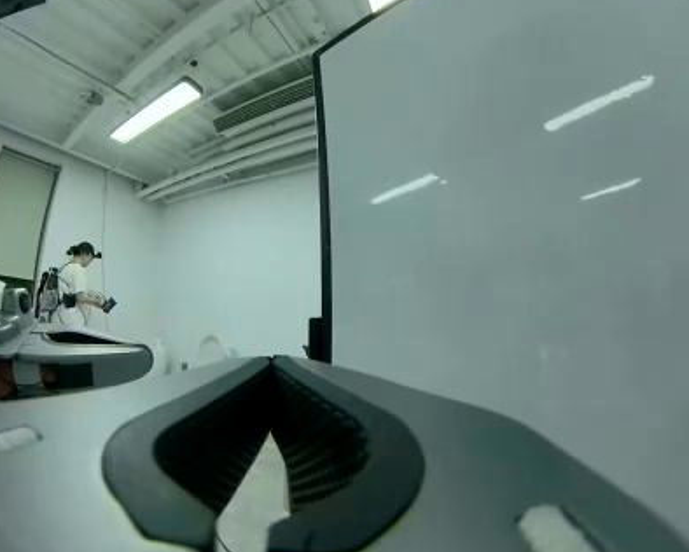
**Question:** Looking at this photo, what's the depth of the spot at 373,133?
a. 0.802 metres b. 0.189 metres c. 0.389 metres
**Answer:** c

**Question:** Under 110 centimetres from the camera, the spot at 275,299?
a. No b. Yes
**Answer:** a

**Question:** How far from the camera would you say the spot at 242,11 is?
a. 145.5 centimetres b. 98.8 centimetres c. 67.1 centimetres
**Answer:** b

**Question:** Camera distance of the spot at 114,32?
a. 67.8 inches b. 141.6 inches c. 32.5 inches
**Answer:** c

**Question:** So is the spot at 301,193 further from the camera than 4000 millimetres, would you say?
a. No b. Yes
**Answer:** a

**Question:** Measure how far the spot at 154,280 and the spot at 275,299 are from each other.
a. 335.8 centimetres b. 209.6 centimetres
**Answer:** b

